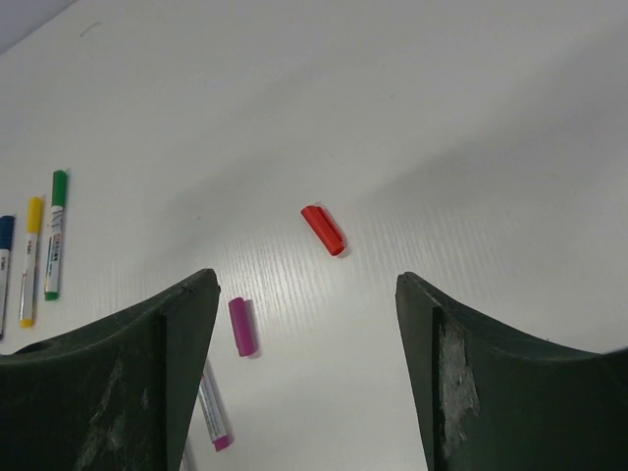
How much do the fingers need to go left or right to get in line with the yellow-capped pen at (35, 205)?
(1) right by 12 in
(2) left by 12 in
2
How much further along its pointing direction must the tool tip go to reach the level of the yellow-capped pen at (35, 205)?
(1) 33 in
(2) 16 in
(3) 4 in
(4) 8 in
4
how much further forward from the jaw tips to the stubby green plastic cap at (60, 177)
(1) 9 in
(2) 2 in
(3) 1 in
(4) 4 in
1
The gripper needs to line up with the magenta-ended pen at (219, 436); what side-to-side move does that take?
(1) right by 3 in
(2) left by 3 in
2
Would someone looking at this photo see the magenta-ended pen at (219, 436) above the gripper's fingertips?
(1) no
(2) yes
1
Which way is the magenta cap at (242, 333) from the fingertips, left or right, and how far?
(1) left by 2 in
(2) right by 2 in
1
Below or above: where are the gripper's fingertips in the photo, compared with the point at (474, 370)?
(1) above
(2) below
1
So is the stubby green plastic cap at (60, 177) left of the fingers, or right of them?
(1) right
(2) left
2
